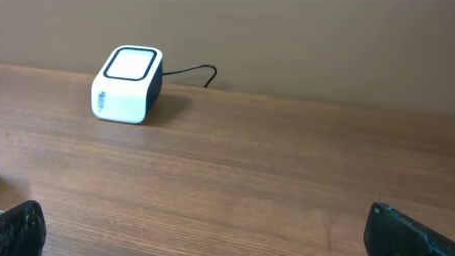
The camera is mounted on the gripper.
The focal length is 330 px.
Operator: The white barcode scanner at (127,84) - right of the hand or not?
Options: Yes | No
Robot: No
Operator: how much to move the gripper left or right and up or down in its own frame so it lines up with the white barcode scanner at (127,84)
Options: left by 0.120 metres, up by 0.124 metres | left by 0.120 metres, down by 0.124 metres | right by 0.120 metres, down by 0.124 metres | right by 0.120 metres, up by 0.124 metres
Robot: left by 0.120 metres, down by 0.124 metres
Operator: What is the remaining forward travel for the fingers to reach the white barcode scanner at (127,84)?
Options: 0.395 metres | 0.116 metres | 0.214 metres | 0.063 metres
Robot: 0.395 metres
